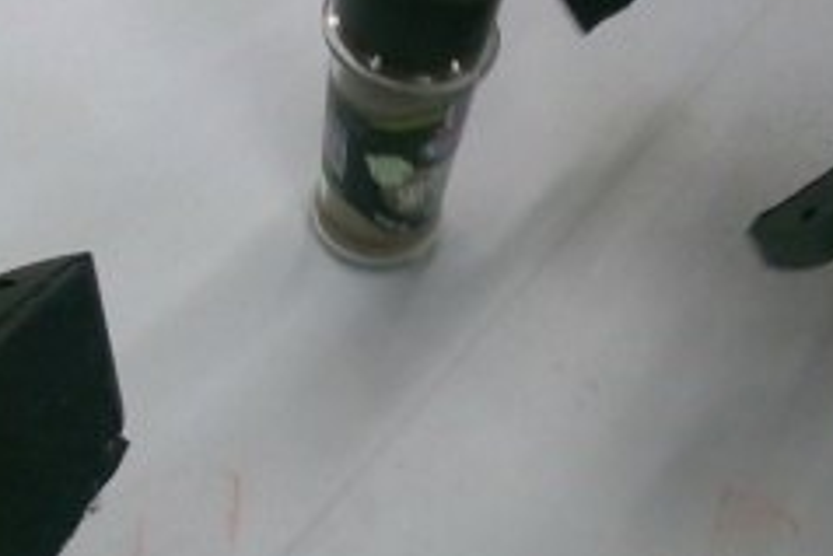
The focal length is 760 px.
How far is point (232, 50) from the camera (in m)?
0.27
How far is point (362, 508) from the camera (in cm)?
20.2
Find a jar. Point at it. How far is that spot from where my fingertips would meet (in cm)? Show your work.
Where the fingertips would meet: pixel (478, 324), depth ≈ 10.8 cm
Jar: pixel (393, 131), depth ≈ 18.4 cm
Forward = object depth − fingertip depth = 18.4 − 10.8 = 7.6 cm
Right of the fingertips ≈ -1.7 cm
Down from the fingertips ≈ -5.0 cm
Total distance = √(forward² + right² + down²) = √(7.6² + (-1.7)² + (-5.0)²) = 9.3 cm
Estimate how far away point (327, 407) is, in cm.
21.3
